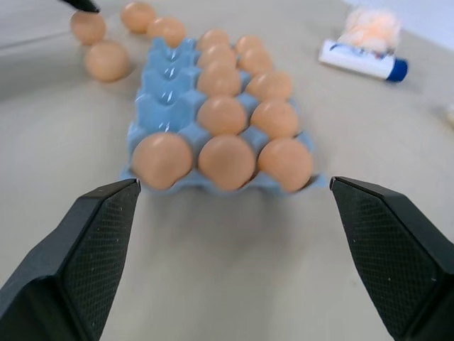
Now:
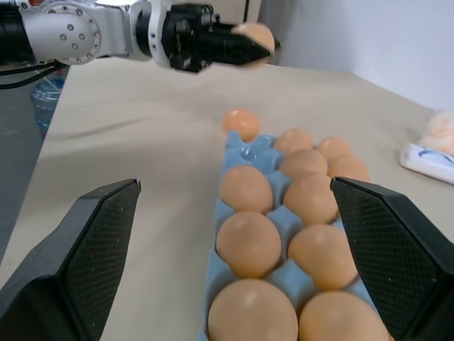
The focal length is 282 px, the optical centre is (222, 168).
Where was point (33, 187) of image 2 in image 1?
out of view
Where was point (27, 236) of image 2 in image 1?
out of view
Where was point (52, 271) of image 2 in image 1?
on the gripper
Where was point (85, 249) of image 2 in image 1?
on the gripper
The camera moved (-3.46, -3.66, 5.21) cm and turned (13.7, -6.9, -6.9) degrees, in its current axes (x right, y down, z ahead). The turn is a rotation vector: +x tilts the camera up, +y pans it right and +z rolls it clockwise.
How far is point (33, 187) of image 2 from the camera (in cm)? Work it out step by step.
Same point in image 1: out of view, so can't triangulate
Depth ≈ 24.7 cm
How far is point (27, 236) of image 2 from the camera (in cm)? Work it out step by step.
Same point in image 1: out of view, so can't triangulate
Depth ≈ 20.4 cm
